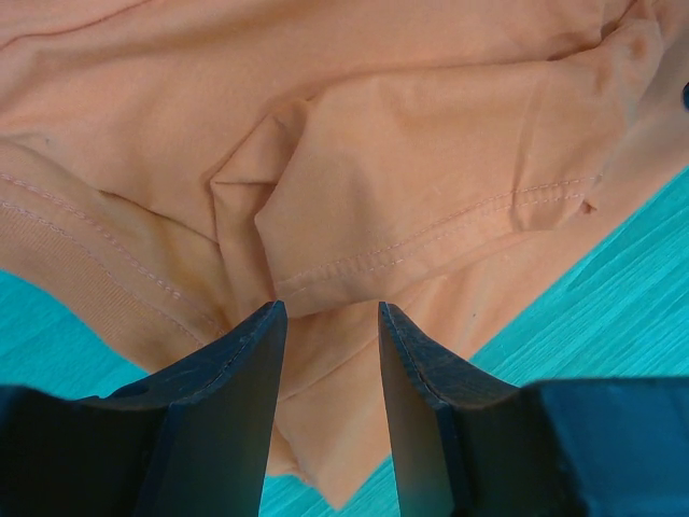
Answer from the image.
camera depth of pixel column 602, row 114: 15.9 cm
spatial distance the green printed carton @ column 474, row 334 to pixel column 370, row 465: green printed carton not visible
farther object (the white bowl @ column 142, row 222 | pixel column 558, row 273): not found
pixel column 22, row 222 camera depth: 13.5 cm
